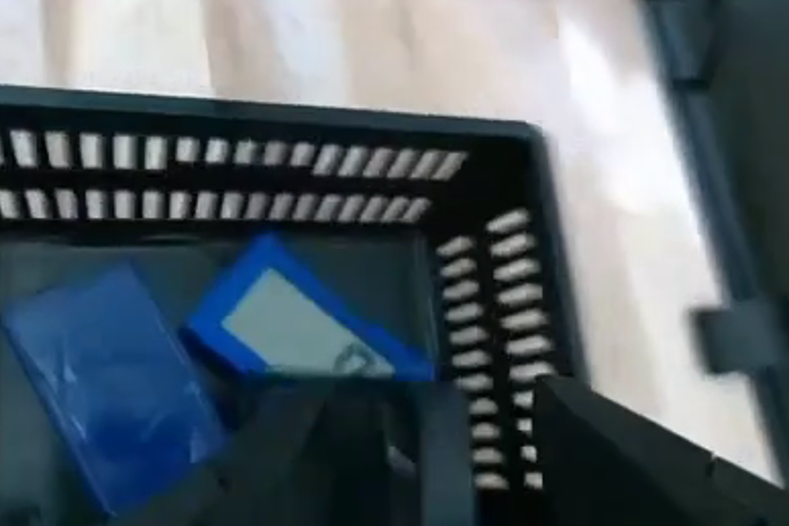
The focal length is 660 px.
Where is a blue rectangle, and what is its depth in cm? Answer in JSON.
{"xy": [107, 363], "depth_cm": 15.8}
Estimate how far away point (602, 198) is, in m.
0.240
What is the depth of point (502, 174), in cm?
17.8
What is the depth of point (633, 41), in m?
0.267
